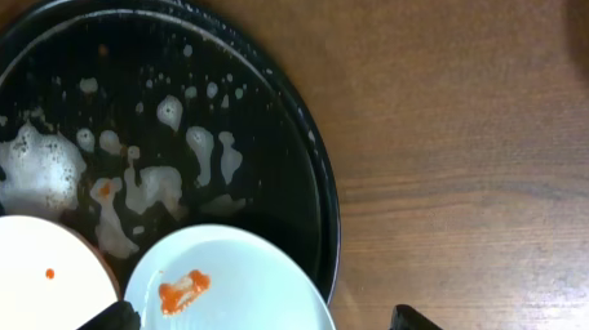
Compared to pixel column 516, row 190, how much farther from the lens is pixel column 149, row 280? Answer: Along the optical axis, pixel column 149, row 280 is offset behind pixel column 516, row 190 by 49 millimeters.
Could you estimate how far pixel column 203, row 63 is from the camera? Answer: Pixel column 203, row 63 is at a depth of 312 millimeters.
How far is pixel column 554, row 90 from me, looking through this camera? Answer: The range from the camera to pixel column 554, row 90 is 274 millimeters.
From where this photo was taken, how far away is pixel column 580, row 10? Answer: Relative to the camera, pixel column 580, row 10 sits at a depth of 266 millimeters.
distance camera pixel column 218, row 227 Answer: The estimated depth of pixel column 218, row 227 from the camera is 313 millimeters.
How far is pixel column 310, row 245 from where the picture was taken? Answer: Relative to the camera, pixel column 310, row 245 sits at a depth of 315 millimeters.
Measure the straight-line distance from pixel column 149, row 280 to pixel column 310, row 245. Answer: A straight line from pixel column 149, row 280 to pixel column 310, row 245 would be 138 millimeters long.
